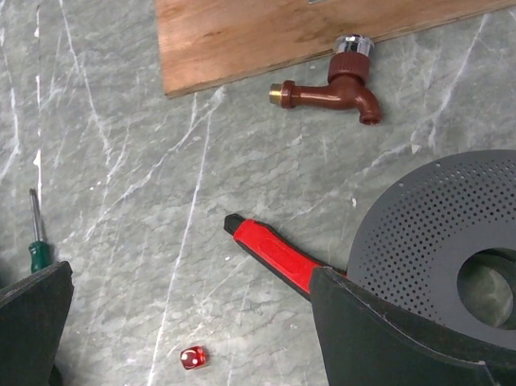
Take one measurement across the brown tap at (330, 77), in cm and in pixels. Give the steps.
Real span: about 6.9 cm
Edges: (325, 107), (339, 37)
Span in pixels = sqrt((339 - 325)^2 + (107 - 37)^2) = 71 px
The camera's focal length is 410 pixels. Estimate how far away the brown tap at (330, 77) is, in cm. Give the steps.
Distance from the camera = focal length * real span / span in pixels = 410 * 6.9 / 71 = 39.8 cm
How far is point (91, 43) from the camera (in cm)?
52.6
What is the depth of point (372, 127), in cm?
39.3
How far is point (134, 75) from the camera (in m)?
0.493
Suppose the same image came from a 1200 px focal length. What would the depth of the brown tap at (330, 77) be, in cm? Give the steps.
Distance from the camera = focal length * real span / span in pixels = 1200 * 6.9 / 71 = 116.6 cm
